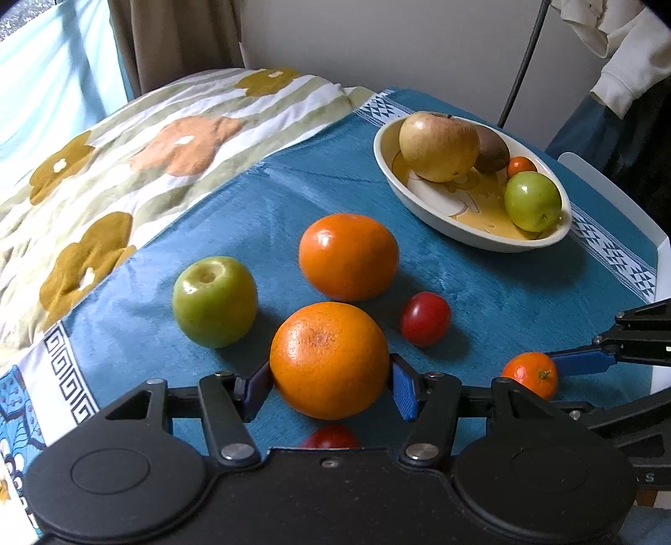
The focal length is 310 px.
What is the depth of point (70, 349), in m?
0.177
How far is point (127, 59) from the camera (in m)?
0.788
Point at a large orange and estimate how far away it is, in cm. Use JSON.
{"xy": [329, 354], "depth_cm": 12.5}
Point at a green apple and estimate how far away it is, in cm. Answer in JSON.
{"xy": [215, 301], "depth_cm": 15.7}
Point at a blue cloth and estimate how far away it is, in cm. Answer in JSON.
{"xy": [541, 299], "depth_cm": 20.6}
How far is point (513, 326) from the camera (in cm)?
19.4
